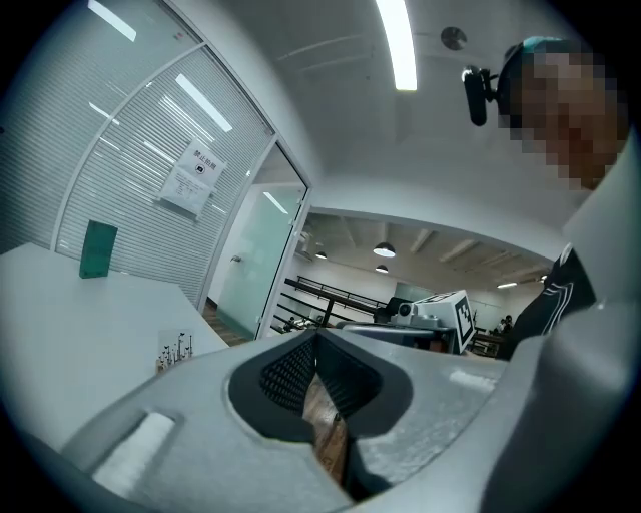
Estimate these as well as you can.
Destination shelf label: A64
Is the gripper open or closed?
Slightly open
the depth at pixel (282, 280)? Round it.
204 centimeters
i need the depth for the paper notice near (192, 179)
Round it.
81 centimeters
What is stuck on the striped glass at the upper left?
A white paper notice
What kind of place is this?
An indoor office-like space
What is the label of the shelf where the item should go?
The item should go to the shelf labelled A64.
Which is the more faraway one, pixel (291, 166) or pixel (424, 267)?
Pixel (424, 267)
